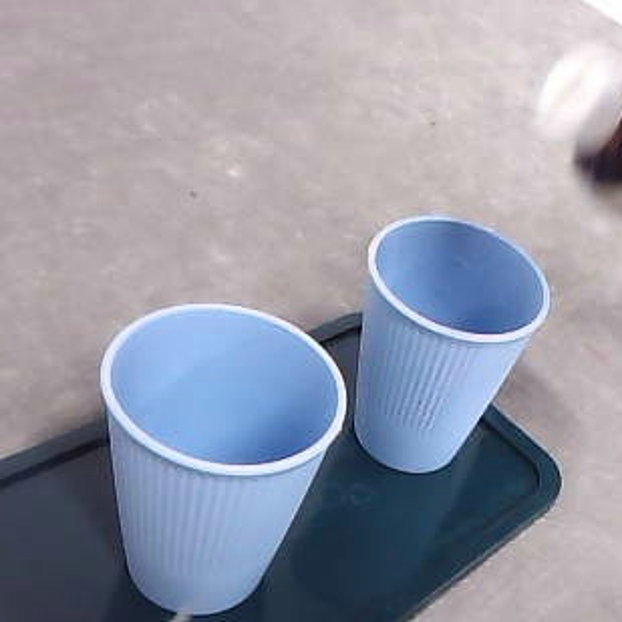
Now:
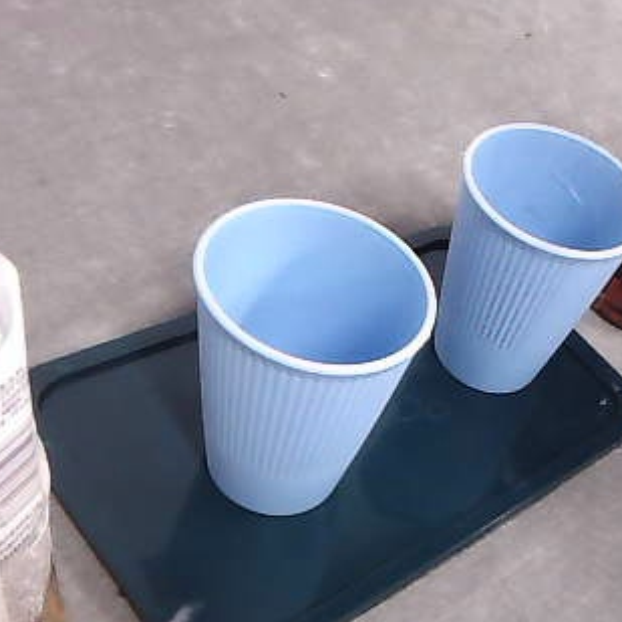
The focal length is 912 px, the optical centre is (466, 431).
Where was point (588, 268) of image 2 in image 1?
[496, 350]
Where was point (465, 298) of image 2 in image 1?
[380, 384]
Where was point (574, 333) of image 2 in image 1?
[491, 408]
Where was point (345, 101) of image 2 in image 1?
[255, 197]
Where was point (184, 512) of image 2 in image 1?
[106, 619]
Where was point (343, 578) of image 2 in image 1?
out of view
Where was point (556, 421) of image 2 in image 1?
[479, 496]
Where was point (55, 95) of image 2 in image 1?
out of view
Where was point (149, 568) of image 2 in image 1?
out of view
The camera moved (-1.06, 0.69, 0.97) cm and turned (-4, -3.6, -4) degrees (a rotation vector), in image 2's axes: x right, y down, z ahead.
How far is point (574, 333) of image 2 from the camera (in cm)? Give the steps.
In image 1: (491, 408)
Lens distortion: small
Corrected for the turn = (491, 408) rotated by (4, 3.6, 4) degrees = (553, 348)
Shift in x = 553 - 574 = -21 px
Pixels from centre = 553 - 466 = 87 px
Depth = (focal length * move right - pixels from centre * move ahead) / shift = (912 * (-1.06) - 87 * 0.97) / (-21) = (-966.72 - 84.39) / (-21) = -1051.11 / (-21) = 50.1 cm
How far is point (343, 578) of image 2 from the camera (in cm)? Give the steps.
In image 1: out of view, so can't triangulate
Estimated depth: about 37.4 cm
